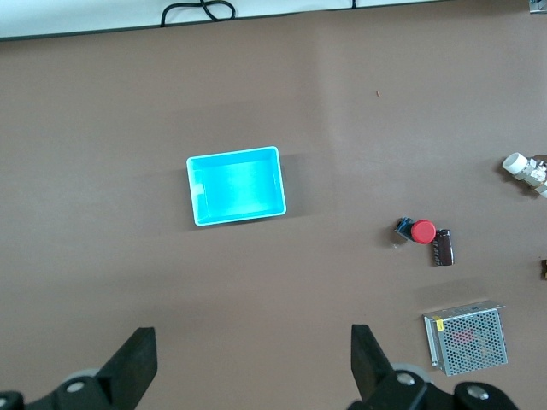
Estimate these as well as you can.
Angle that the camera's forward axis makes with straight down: 1 deg
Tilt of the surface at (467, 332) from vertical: 87 deg
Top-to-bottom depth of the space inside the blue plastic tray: 6.8 cm
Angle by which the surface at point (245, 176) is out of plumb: 89 deg
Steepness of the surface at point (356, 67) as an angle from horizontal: 0 deg
